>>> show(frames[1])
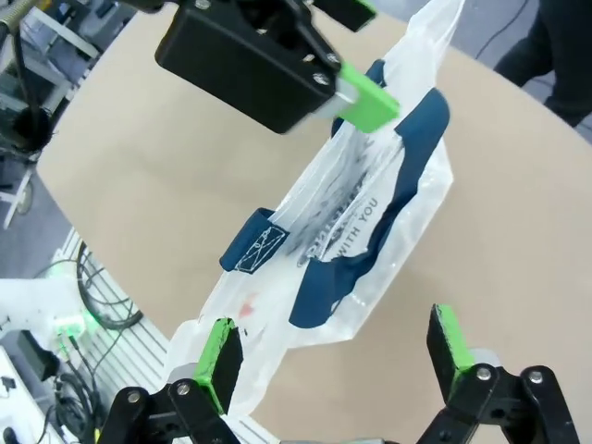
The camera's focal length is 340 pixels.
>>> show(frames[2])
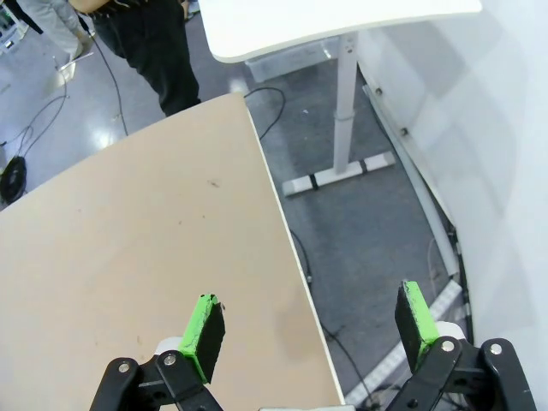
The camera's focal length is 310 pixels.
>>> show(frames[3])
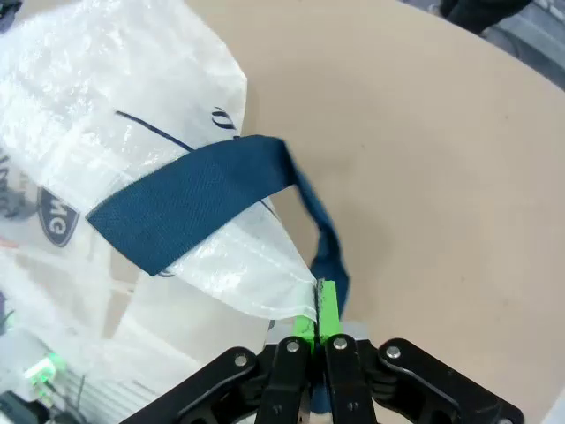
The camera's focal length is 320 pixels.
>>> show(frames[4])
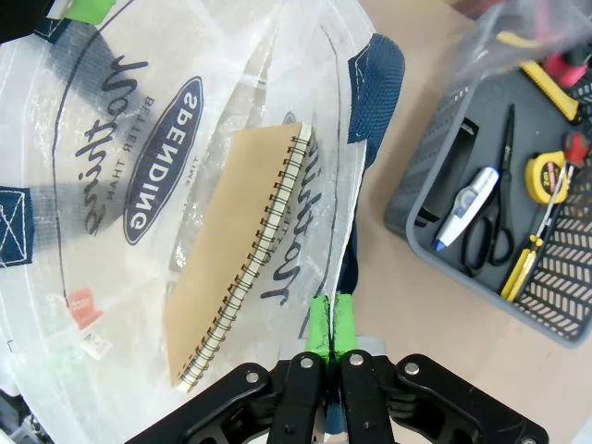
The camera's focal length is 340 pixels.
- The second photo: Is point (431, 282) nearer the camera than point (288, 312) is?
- No
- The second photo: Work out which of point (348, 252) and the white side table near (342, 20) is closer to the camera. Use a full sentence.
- Between point (348, 252) and the white side table near (342, 20), the one closer to the camera is the white side table near (342, 20).
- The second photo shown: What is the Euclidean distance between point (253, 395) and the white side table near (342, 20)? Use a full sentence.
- distance from point (253, 395) to the white side table near (342, 20) is roughly 53.8 centimeters
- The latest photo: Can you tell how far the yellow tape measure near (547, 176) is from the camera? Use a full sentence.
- The depth of the yellow tape measure near (547, 176) is 32.0 centimeters.
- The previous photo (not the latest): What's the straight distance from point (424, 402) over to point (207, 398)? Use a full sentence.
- Point (207, 398) lies at a distance from point (424, 402) of about 6.5 centimeters.
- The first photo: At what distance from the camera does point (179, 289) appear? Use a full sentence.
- Point (179, 289) appears at a camera distance of 43.7 centimeters.
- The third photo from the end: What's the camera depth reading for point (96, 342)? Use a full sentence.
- From the lens, point (96, 342) is about 33.9 centimeters away.
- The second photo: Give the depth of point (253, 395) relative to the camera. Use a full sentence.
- The distance between the lens and point (253, 395) is 31.3 centimeters.
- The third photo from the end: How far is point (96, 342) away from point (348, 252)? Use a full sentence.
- In the real scene, point (96, 342) and point (348, 252) are separated by 95.2 centimeters, point to point.
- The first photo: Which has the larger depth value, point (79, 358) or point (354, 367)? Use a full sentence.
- Between point (79, 358) and point (354, 367), the one lying at greater depth is point (79, 358).
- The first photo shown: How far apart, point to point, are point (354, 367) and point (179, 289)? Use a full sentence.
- The segment joining point (354, 367) and point (179, 289) has a length of 25.6 centimeters.
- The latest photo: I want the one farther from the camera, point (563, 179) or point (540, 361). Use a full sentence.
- Comparing point (540, 361) and point (563, 179), the more distant object is point (540, 361).
